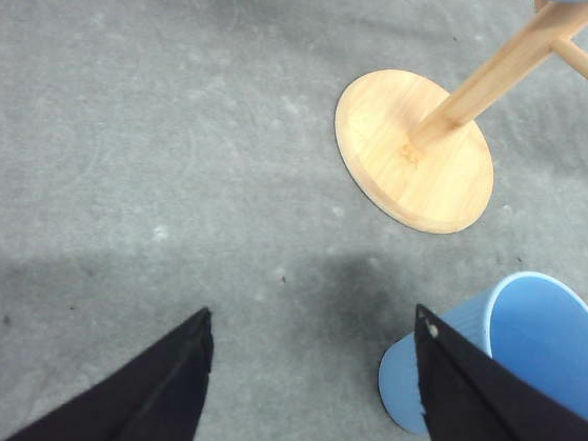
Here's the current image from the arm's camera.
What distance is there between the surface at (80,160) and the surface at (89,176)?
Approximately 11 millimeters.

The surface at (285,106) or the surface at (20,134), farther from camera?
The surface at (285,106).

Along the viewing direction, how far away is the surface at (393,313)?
Approximately 328 millimeters.

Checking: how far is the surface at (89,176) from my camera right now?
Approximately 282 millimeters.

